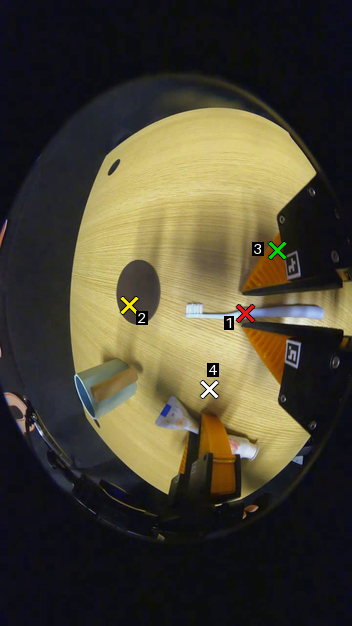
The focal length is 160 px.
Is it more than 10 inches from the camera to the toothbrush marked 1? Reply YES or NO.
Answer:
NO
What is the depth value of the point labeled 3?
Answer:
About 3.1 inches from the camera.
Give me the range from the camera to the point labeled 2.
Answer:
Around 7.8 inches.
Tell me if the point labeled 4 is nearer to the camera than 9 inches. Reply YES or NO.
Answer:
YES
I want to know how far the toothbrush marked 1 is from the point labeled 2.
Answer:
Just about 6.2 inches.
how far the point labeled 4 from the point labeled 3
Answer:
Roughly 5.8 inches in a straight line.
